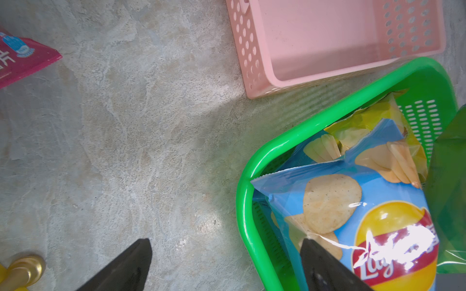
What depth does the camera see the pink basket at 306,43 at?
[1] 18cm
[2] 28cm
[3] 11cm
[4] 7cm
2
In the tool frame, what's the up-or-down component of the offset to the pink basket at 306,43 from the tool axis?
[1] down by 12cm
[2] up by 12cm
2
Relative to the hand, does the pink basket at 306,43 fall on the left or right?
[1] left
[2] right
2
